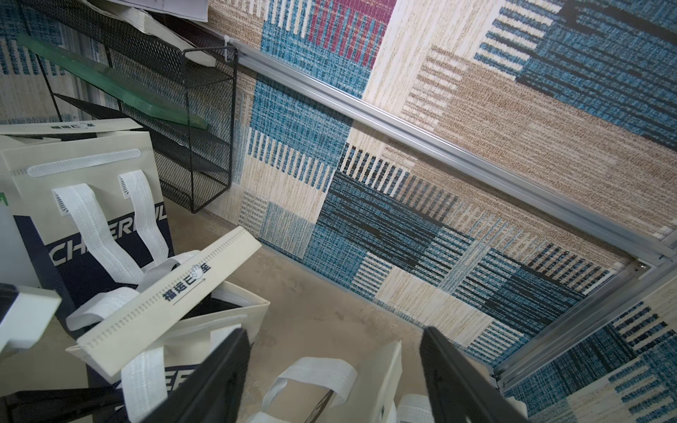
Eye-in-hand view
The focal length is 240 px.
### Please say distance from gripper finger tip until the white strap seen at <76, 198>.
Roughly 0.301 m

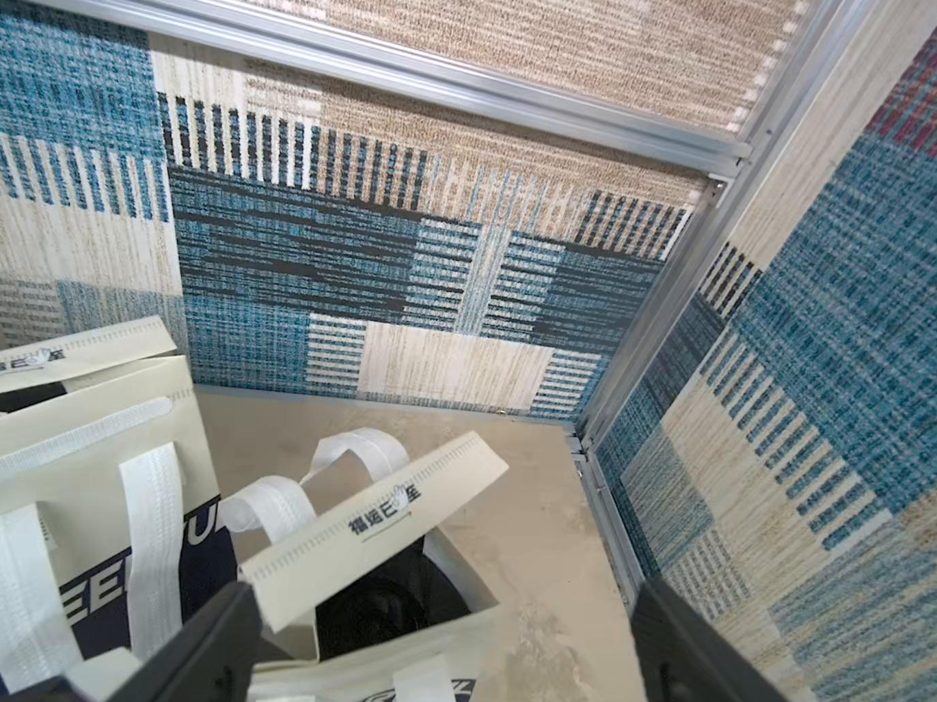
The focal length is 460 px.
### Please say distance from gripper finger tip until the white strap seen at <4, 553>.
Roughly 0.205 m

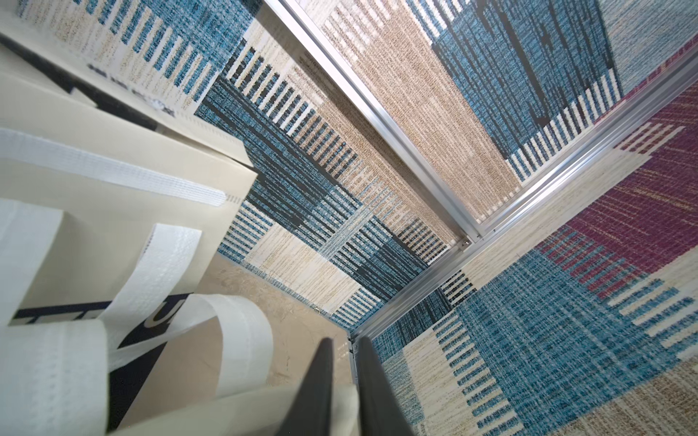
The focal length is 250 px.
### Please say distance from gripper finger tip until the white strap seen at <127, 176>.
Roughly 0.117 m

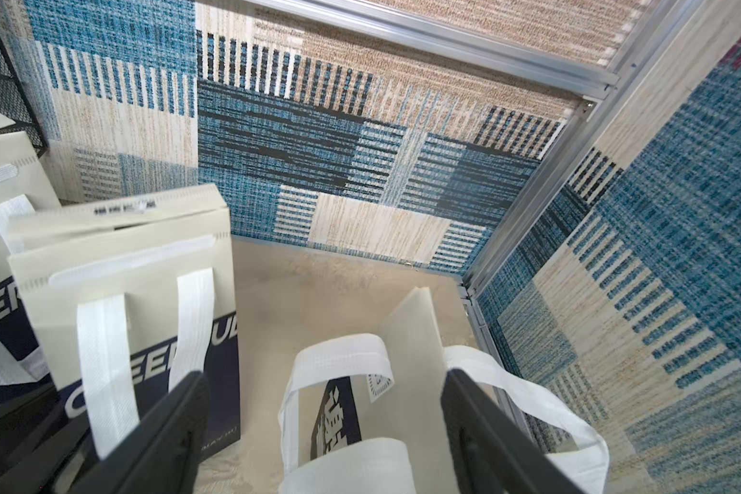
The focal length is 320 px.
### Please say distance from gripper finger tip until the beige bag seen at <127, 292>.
Roughly 0.158 m

